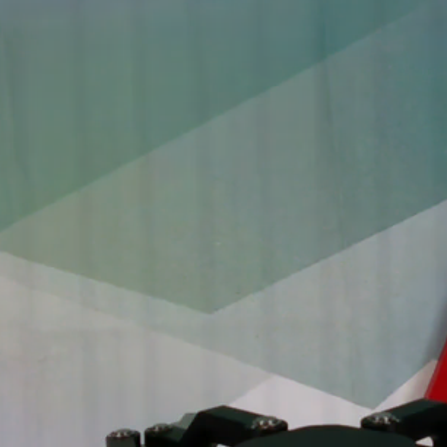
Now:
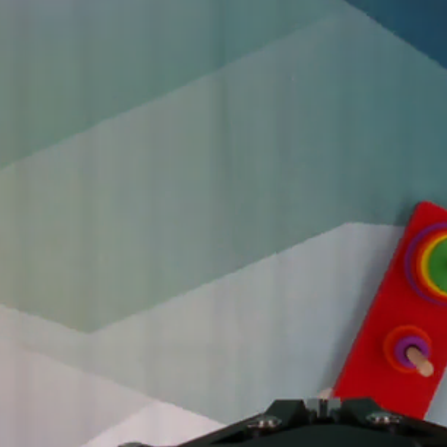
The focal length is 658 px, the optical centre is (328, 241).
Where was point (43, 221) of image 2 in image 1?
[163, 210]
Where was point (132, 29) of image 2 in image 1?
[239, 29]
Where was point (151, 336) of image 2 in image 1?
[265, 315]
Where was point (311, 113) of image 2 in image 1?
[408, 98]
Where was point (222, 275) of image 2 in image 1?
[329, 254]
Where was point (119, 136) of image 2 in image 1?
[230, 129]
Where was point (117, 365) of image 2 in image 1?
[235, 343]
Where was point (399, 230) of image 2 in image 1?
out of view
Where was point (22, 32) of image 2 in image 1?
[140, 38]
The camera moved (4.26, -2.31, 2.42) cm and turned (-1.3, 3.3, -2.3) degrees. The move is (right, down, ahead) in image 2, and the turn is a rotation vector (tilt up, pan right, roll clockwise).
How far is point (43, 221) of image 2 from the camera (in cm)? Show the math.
Match in image 1: (163, 210)
Lens distortion: small
Corrected for the turn = (163, 210) rotated by (1.3, -3.3, 2.3) degrees = (124, 187)
Shift in x = 124 - 43 = 81 px
Pixels from centre = 124 - 328 = -204 px
Depth = (focal length * move right - pixels from centre * move ahead) / shift = (658 * 4.26 - (-204) * 2.42) / 81 = (2803.08 - (-493.68)) / 81 = 3296.76 / 81 = 40.7 cm
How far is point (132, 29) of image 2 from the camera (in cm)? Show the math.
Match in image 1: (239, 29)
Lens distortion: small
Corrected for the turn = (239, 29) rotated by (1.3, -3.3, 2.3) degrees = (208, 6)
Shift in x = 208 - 132 = 76 px
Pixels from centre = 208 - 328 = -120 px
Depth = (focal length * move right - pixels from centre * move ahead) / shift = (658 * 4.26 - (-120) * 2.42) / 76 = (2803.08 - (-290.4)) / 76 = 3093.48 / 76 = 40.7 cm
